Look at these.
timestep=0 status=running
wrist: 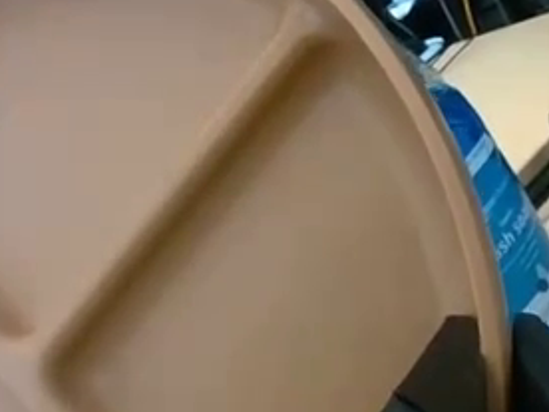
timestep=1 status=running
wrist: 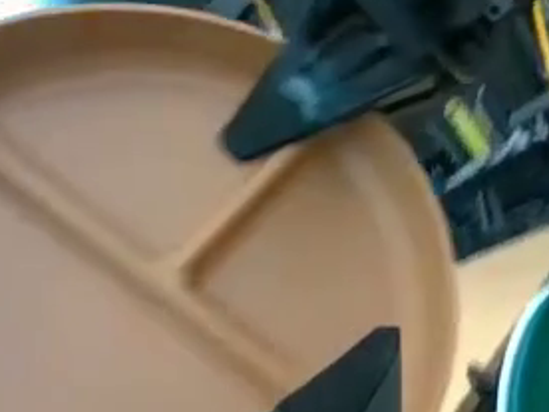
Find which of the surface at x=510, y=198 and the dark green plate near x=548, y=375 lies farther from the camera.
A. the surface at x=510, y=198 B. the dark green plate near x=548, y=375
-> A.
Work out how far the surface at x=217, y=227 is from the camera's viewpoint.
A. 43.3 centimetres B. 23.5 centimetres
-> B.
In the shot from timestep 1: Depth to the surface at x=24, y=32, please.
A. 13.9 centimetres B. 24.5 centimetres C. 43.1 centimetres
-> B.
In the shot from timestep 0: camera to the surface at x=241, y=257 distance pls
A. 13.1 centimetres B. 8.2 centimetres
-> A.
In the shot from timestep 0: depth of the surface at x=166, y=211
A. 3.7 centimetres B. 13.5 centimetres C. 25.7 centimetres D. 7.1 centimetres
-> B.
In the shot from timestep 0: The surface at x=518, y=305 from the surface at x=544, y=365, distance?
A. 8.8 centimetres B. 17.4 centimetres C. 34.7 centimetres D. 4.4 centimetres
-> C.
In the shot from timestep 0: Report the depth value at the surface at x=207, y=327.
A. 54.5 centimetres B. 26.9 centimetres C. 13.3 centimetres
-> C.
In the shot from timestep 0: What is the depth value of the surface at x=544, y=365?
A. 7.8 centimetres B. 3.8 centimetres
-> A.
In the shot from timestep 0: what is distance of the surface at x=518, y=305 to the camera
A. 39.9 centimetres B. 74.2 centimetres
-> A.
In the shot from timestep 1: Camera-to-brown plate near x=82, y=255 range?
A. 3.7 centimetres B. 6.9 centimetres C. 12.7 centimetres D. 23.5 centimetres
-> D.
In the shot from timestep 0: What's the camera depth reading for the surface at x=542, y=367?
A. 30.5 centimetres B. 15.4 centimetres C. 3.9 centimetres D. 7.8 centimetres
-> D.
